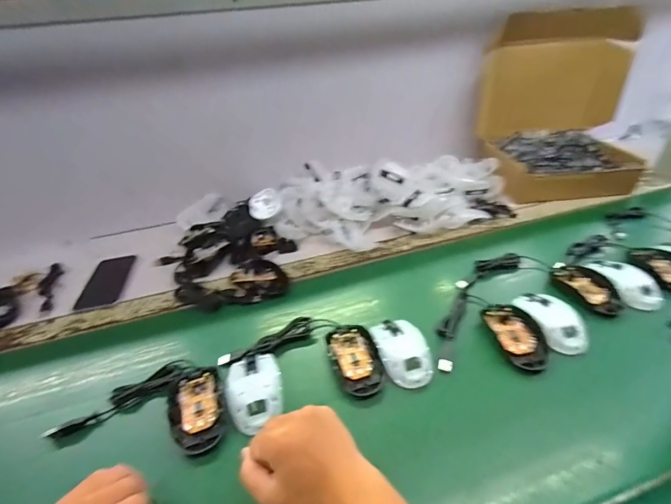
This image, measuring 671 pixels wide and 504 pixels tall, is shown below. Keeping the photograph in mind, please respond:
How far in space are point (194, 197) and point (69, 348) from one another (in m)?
0.37

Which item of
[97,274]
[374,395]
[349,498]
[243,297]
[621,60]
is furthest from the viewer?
[621,60]

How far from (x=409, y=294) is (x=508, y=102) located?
2.082 feet

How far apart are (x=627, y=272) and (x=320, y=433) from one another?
1.687 ft

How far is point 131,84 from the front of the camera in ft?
1.49

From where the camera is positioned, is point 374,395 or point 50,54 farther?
point 374,395

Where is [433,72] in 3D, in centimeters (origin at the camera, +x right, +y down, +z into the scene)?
(27.8, -50.7, 99.9)

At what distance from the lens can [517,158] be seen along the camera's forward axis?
2.592 ft

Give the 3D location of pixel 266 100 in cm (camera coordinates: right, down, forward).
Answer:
(-15.4, -33.8, 78.9)

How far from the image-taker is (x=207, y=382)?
0.43 m

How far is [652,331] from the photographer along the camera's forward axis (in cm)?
46.2

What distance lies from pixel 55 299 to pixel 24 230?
0.12 metres

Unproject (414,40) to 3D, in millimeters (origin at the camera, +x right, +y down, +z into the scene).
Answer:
(211, -562, 938)

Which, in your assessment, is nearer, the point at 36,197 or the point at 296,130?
the point at 36,197

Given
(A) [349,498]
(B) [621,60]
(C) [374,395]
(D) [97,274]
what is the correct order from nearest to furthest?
(A) [349,498]
(C) [374,395]
(D) [97,274]
(B) [621,60]

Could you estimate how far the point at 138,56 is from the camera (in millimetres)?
445

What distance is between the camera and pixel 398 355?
0.43 metres

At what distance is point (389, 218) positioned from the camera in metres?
0.69

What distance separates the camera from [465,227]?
2.210 ft

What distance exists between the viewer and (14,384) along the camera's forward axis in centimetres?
46.5

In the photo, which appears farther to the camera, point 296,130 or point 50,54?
point 296,130

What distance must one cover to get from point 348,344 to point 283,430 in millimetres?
188

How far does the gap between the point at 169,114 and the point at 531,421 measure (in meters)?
0.66
